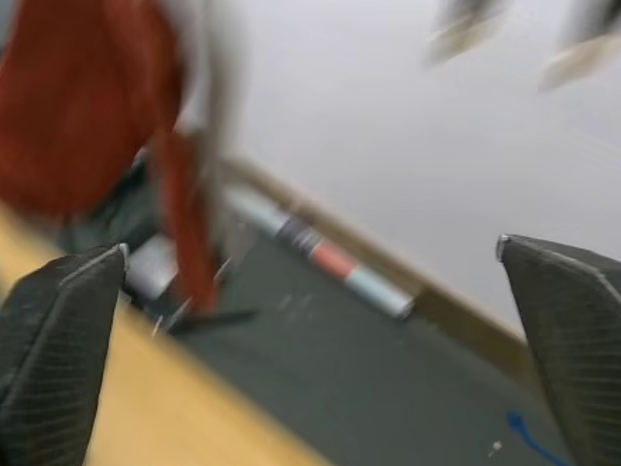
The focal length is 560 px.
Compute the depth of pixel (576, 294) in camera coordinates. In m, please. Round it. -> around 0.08 m
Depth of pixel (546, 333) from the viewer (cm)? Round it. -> around 9 cm
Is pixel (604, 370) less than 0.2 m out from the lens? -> yes
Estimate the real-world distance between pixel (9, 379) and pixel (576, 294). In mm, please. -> around 76 mm
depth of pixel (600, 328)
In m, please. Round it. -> around 0.08 m
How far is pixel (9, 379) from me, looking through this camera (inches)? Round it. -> around 2 in
